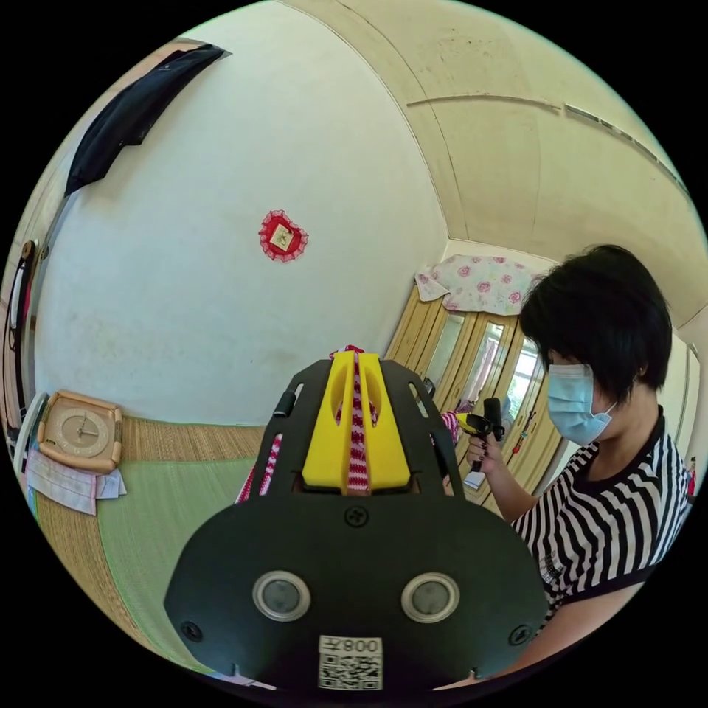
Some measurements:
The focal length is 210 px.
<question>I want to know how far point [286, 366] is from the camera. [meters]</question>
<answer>1.28 m.</answer>
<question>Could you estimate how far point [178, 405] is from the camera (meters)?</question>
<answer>0.81 m.</answer>
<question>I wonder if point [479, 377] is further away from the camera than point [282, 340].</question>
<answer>Yes.</answer>
